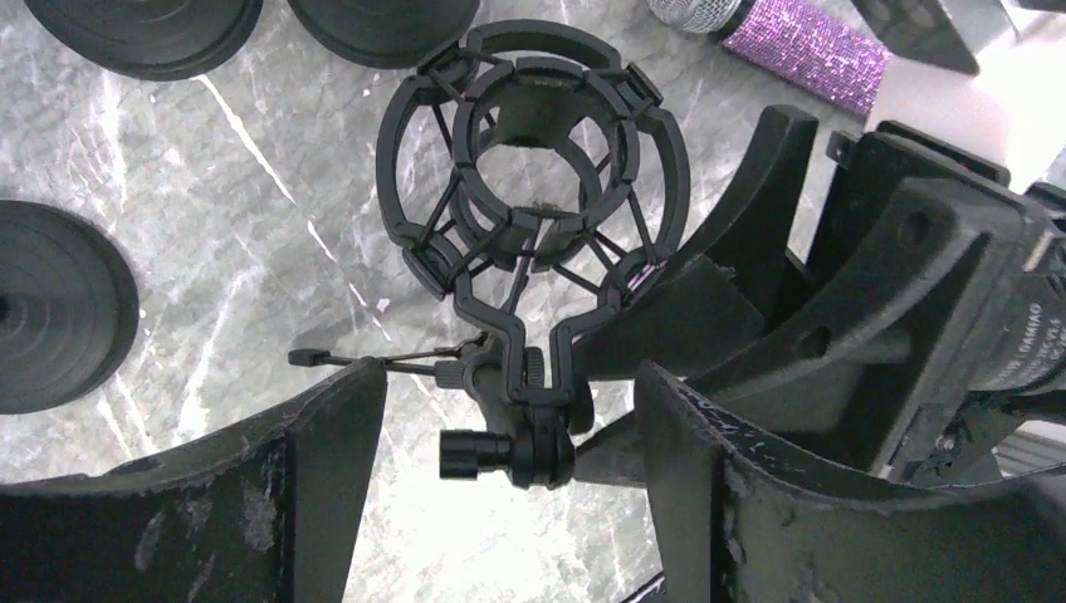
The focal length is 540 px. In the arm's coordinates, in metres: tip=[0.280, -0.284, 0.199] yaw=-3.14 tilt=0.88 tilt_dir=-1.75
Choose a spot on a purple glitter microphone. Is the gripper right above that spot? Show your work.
Purple glitter microphone: at (778, 32)
Where the gripper would land: (509, 368)
Error right in the picture ≈ 0.183 m
Error up in the picture ≈ 0.178 m
Picture right, in the arm's axes = (cos(yaw), sin(yaw)) = (cos(-3.14), sin(-3.14)) = (-1.000, -0.002)
Picture up, in the arm's axes = (-sin(yaw), cos(yaw)) = (0.002, -1.000)
Move = error right × picture right + error up × picture up = 0.183 × (-1.000, -0.002) + 0.178 × (0.002, -1.000) = (-0.183, -0.178) m
Goal = tip + move = (0.280, -0.284) + (-0.183, -0.178) = (0.097, -0.462) m
Length of the move = √((-0.183)² + (-0.178)²) = 0.255 m
Lined up (within 0.02 m)? 0.255 ≥ 0.02, so no
